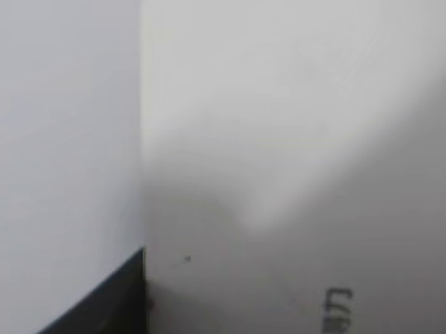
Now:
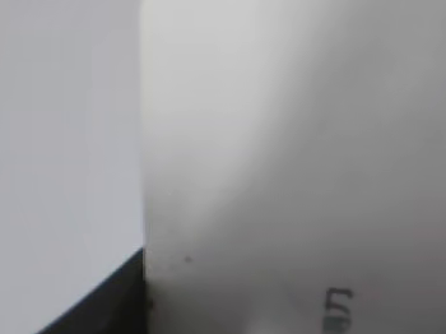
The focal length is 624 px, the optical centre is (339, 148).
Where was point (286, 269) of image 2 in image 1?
moved
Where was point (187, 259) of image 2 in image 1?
moved
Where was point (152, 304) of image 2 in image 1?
on the gripper
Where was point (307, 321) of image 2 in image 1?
moved
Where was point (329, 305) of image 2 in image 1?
moved
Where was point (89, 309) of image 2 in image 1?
on the gripper
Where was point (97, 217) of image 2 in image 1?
out of view
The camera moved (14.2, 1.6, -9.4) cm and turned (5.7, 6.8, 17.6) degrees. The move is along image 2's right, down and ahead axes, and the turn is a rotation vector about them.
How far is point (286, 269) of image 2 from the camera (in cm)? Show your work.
In image 1: it moved, so can't triangulate
Depth ≈ 9.8 cm
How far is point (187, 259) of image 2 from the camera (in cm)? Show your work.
In image 1: it moved, so can't triangulate
Depth ≈ 9.7 cm
